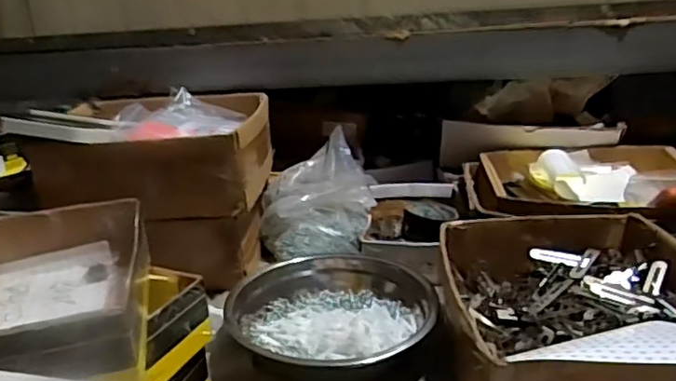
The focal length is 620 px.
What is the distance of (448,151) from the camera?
104.6cm

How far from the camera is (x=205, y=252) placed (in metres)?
0.862

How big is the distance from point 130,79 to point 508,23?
61.9cm

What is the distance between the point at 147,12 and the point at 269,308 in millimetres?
527

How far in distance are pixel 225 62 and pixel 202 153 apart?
26.7cm

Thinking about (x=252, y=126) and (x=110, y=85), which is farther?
(x=110, y=85)

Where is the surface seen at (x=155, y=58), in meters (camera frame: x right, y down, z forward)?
(-0.303, -0.220, 1.009)

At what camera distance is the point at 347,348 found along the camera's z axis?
67.0 centimetres

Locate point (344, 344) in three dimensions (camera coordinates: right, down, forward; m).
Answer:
(0.006, 0.168, 0.672)

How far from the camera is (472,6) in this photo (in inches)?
37.51

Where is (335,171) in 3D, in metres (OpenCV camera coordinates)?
(-0.005, -0.029, 0.953)

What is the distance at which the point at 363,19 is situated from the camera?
964 millimetres

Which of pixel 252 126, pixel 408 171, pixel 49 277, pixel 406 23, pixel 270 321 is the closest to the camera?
pixel 49 277

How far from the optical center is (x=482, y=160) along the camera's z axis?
989 mm

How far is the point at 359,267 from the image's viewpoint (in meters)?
0.758

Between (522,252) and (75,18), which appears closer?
(522,252)

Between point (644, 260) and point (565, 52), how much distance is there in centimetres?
38.7

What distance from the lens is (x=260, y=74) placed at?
40.18 inches

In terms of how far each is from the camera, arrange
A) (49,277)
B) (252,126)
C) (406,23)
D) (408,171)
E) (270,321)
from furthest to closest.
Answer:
(408,171), (406,23), (252,126), (270,321), (49,277)

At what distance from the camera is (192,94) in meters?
1.012

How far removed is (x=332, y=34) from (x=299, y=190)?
0.821 ft

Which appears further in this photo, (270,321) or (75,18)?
(75,18)

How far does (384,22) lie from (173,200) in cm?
42.0
